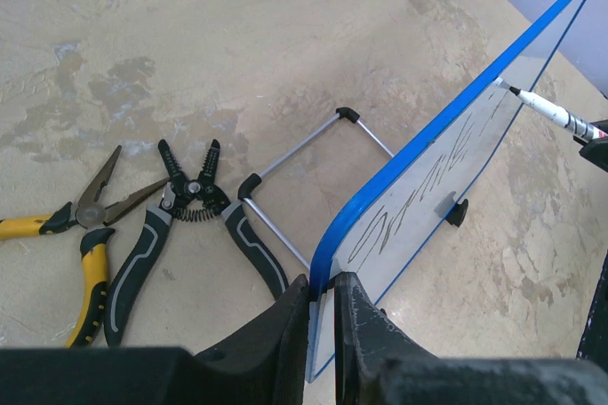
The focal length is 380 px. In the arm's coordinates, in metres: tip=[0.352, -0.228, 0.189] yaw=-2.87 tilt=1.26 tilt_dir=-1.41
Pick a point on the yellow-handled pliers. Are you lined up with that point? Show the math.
Yellow-handled pliers: pixel (73, 223)
Where the gripper would land if lowered straight down: (328, 279)
Error right in the picture: about -0.141 m
Error up in the picture: about 0.064 m
Picture right, in the arm's axes = (cos(yaw), sin(yaw)) = (cos(-2.87), sin(-2.87)) = (-0.963, -0.268)
Picture up, in the arm's axes = (-sin(yaw), cos(yaw)) = (0.268, -0.963)
Move = error right * picture right + error up * picture up = -0.141 * (-0.963, -0.268) + 0.064 * (0.268, -0.963) = (0.153, -0.024) m
Target = tip + move = (0.352, -0.228) + (0.153, -0.024) = (0.505, -0.252) m
Distance to move = sqrt(0.153^2 + (-0.024)^2) = 0.155 m
Lined up (within 0.02 m)? 0.155 >= 0.02, so no
